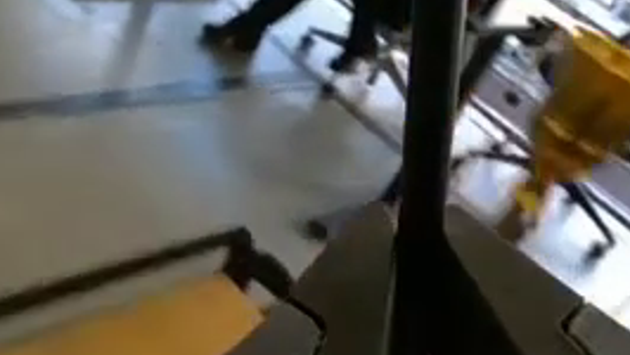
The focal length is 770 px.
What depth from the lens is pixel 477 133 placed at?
3.091m

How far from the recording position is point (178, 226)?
203.5 centimetres

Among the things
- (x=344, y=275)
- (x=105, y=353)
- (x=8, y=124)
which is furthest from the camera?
(x=8, y=124)

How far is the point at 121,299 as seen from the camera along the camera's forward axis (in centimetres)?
38.8

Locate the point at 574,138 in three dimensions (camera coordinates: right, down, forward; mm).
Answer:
(65, -10, 190)

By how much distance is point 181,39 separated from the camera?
284.8 centimetres

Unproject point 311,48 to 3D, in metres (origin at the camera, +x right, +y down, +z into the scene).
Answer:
(-0.015, -0.560, 3.280)

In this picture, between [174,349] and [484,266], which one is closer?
[484,266]

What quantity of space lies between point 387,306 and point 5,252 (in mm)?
1785

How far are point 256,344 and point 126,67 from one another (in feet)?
8.415

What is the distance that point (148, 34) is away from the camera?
9.081 feet

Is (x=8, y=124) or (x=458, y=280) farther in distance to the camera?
(x=8, y=124)

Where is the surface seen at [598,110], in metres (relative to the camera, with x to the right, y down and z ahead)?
(0.069, -0.017, 0.184)

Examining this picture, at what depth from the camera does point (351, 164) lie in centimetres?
269.4

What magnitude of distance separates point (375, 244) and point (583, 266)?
2862 mm

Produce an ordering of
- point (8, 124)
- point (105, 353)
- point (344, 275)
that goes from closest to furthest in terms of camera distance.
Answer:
1. point (344, 275)
2. point (105, 353)
3. point (8, 124)

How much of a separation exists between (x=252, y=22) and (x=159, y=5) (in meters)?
0.366

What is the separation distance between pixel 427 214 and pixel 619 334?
0.031 m

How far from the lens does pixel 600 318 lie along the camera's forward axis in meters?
0.071

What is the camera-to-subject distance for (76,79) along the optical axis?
235.0 cm

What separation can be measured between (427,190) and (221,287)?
342 millimetres

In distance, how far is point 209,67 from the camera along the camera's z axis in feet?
9.118
